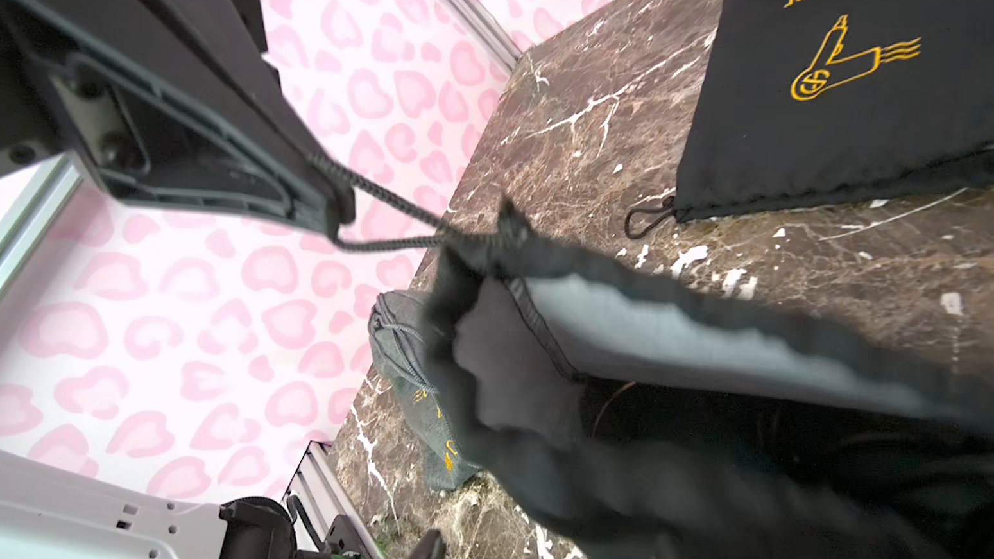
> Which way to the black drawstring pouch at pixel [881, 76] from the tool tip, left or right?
right
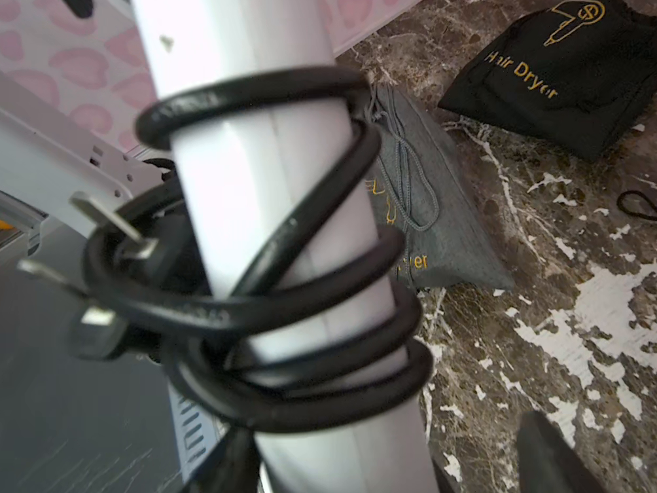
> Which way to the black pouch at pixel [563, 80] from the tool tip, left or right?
right
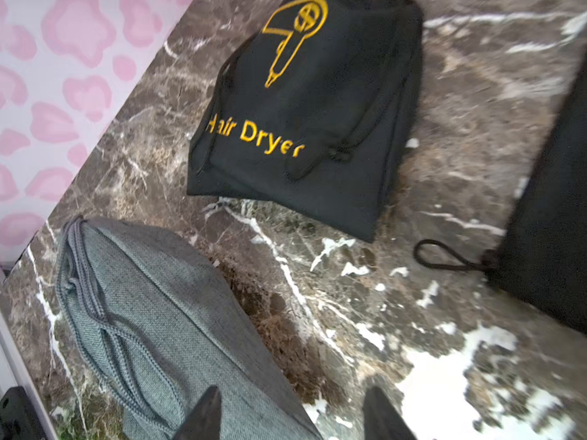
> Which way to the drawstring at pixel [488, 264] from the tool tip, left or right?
right
